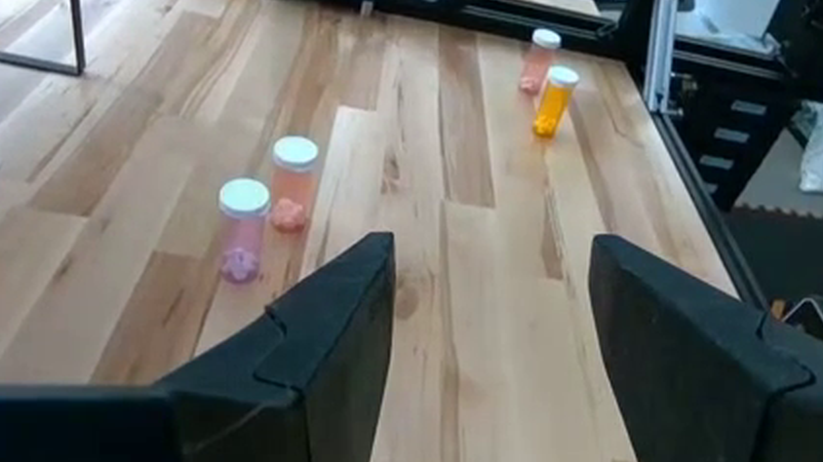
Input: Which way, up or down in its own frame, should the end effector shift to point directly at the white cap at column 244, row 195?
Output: down
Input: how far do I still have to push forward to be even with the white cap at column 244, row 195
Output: 218 millimetres
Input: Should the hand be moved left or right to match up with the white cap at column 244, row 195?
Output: left
